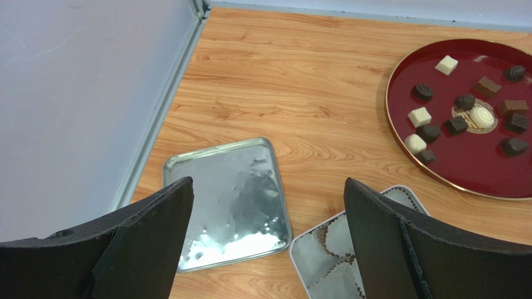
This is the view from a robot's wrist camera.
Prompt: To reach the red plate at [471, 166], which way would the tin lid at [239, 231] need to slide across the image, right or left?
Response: right

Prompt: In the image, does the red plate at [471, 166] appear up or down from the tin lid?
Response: up

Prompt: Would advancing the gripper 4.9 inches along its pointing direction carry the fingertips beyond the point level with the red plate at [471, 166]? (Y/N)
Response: N

